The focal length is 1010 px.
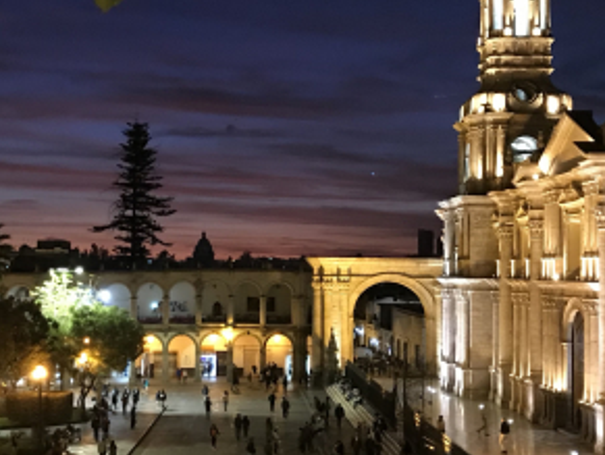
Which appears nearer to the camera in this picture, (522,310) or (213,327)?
(522,310)

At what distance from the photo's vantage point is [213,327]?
208 ft

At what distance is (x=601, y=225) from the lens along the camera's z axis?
32.6 m

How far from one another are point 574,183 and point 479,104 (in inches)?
464

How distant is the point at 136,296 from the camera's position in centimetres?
6358

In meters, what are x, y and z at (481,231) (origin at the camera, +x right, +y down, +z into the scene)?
(8.17, 0.19, 47.18)

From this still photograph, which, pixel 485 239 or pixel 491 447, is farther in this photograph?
pixel 485 239

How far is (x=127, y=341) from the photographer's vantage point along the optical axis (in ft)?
145

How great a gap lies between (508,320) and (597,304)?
11.5 meters

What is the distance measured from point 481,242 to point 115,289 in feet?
94.3

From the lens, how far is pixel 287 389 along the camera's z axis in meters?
54.2

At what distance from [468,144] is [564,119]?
1199 cm

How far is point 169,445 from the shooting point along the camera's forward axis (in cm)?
3549

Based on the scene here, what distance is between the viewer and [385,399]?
38.1 metres

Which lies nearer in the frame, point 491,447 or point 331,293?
point 491,447

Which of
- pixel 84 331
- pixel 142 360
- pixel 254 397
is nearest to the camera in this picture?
pixel 84 331

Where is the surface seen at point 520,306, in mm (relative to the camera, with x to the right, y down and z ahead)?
(9065, 3299, 42958)

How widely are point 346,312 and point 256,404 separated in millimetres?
12597

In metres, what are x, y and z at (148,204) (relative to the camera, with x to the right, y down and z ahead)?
(-11.65, -1.72, 75.89)

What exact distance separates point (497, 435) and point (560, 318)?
16.9ft

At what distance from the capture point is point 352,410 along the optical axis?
42825 millimetres

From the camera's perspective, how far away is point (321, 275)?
5909 centimetres

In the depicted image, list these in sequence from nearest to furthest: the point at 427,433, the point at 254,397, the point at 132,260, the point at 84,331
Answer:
the point at 427,433, the point at 84,331, the point at 254,397, the point at 132,260
